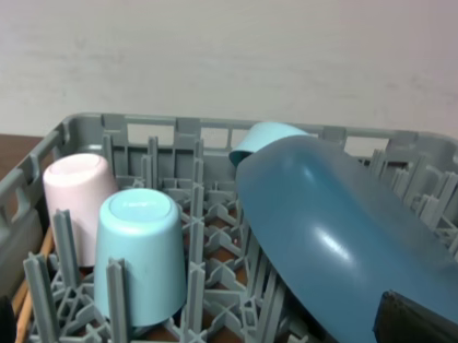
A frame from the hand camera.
Question for the scene: gripper goes 3 in ahead in its facing direction — is the cups still beyond it?
=> Yes.
With a tolerance of 1.6 in, is the gripper pointed at the cups?
=> No.
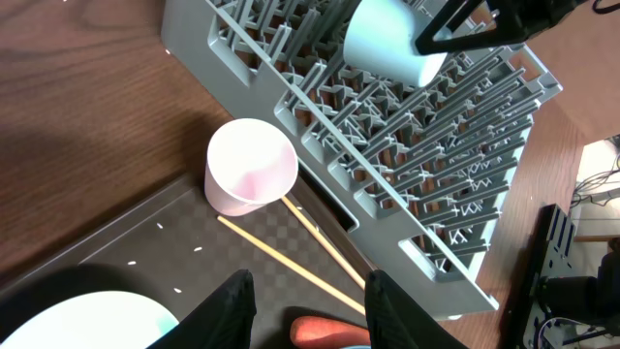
Question for the scene: gripper goes 7.4 in ahead in its facing direction — is the small light-blue bowl at (88, 315) still beyond it?
=> No.
